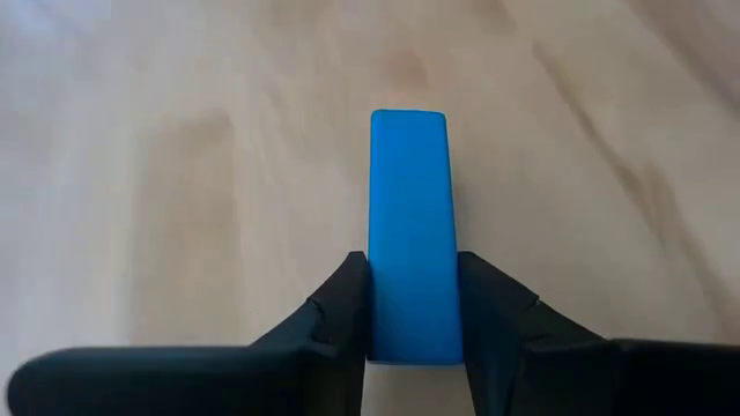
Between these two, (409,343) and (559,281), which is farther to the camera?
(559,281)

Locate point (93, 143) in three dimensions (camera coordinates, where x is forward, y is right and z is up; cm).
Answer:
(17.9, -13.5, 3.3)

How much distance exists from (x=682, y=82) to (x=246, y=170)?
0.174m

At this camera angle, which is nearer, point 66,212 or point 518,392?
point 518,392

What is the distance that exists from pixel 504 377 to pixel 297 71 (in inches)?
6.26

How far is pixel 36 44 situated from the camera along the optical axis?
0.226m

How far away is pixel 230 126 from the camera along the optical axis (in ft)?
0.554

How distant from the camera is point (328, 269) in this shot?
131 millimetres

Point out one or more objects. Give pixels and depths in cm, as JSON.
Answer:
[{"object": "long blue block", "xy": [409, 230], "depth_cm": 10.3}]

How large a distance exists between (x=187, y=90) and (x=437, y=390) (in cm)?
17.5

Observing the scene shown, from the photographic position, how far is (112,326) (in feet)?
0.442

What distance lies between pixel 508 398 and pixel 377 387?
0.054 metres

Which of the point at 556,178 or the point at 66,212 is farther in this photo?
the point at 66,212

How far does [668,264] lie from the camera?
11.4 centimetres

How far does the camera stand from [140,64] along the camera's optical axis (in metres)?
0.201

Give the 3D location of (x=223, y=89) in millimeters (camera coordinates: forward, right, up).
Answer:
(181, -72, 59)

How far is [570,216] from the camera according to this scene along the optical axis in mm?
125

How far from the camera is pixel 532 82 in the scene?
153mm
